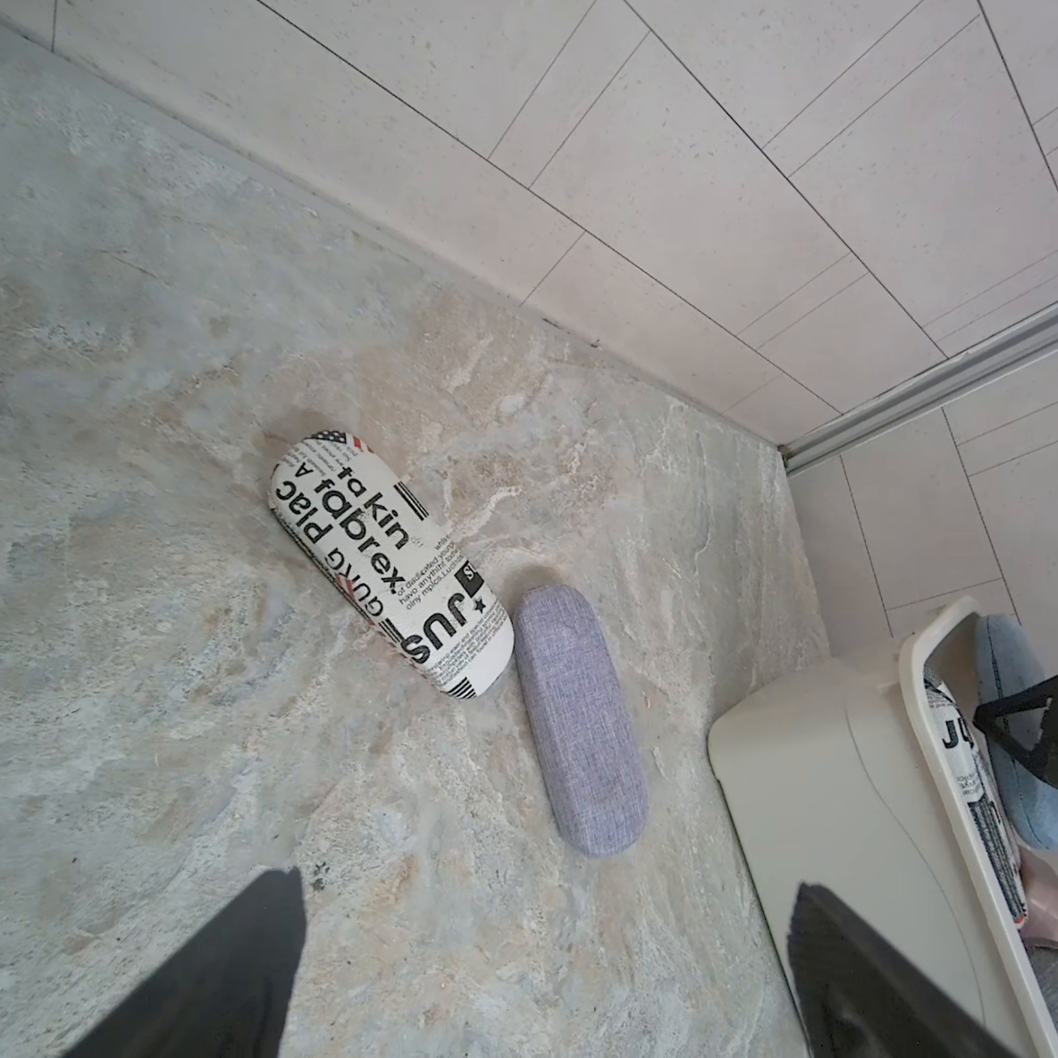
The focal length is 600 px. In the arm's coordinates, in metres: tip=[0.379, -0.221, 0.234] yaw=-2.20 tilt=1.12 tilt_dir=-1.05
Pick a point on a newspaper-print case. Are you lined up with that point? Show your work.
Newspaper-print case: pixel (391, 564)
Where the gripper would land if lowered straight down: (200, 893)
Offset right in the picture ≈ 0.045 m
Offset up in the picture ≈ 0.139 m
Picture right, in the arm's axes = (cos(yaw), sin(yaw)) = (cos(-2.20), sin(-2.20)) = (-0.589, -0.808)
Picture up, in the arm's axes = (-sin(yaw), cos(yaw)) = (0.808, -0.589)
Move = offset right × picture right + offset up × picture up = 0.045 × (-0.589, -0.808) + 0.139 × (0.808, -0.589) = (0.086, -0.118) m
Target = tip + move = (0.379, -0.221) + (0.086, -0.118) = (0.465, -0.339) m
Length of the move = √(0.086² + (-0.118)²) = 0.146 m
Lined up (within 0.02 m)? 0.146 ≥ 0.02, so no
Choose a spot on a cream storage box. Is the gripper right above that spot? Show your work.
Cream storage box: pixel (816, 774)
Where the gripper would land if lowered straight down: (200, 893)
Offset right in the picture ≈ 0.333 m
Offset up in the picture ≈ 0.066 m
Picture right, in the arm's axes = (cos(yaw), sin(yaw)) = (cos(-2.20), sin(-2.20)) = (-0.589, -0.808)
Picture up, in the arm's axes = (-sin(yaw), cos(yaw)) = (0.808, -0.589)
Move = offset right × picture right + offset up × picture up = 0.333 × (-0.589, -0.808) + 0.066 × (0.808, -0.589) = (-0.143, -0.308) m
Target = tip + move = (0.379, -0.221) + (-0.143, -0.308) = (0.236, -0.529) m
Length of the move = √((-0.143)² + (-0.308)²) = 0.340 m
Lined up (within 0.02 m)? 0.340 ≥ 0.02, so no
